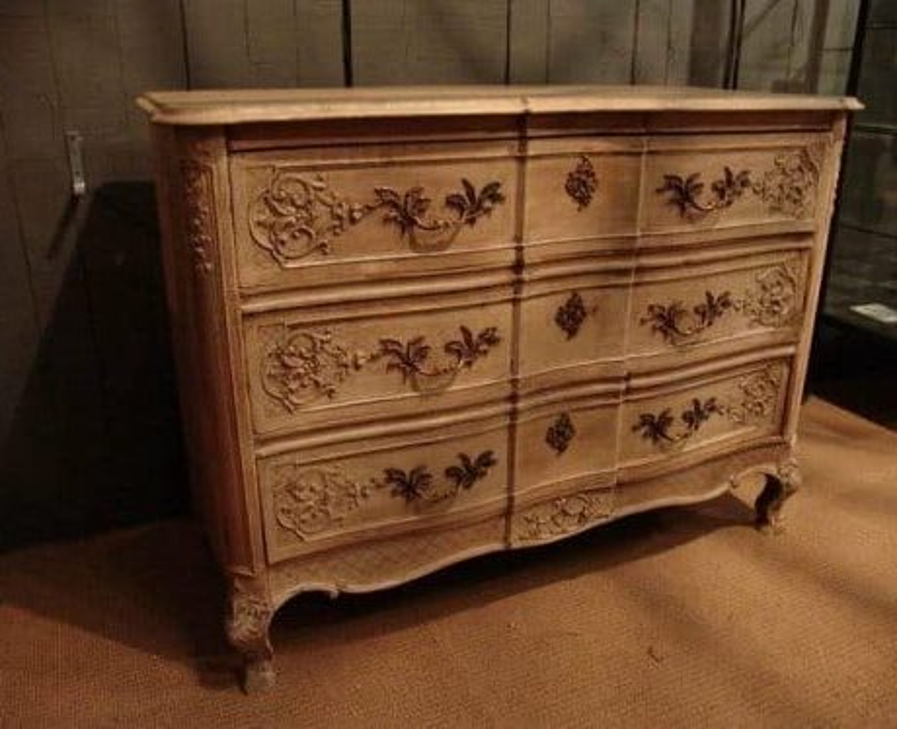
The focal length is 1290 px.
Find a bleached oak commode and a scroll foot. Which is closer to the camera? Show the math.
Bleached oak commode: at (480, 314), depth: about 207.0 cm
Scroll foot: at (777, 496), depth: about 257.9 cm
Comparison: 207.0 < 257.9
Closer to the camera: bleached oak commode
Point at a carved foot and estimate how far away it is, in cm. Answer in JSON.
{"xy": [252, 638], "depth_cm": 208.5}
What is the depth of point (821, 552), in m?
2.530
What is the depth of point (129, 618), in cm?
231.2
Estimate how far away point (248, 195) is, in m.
1.860
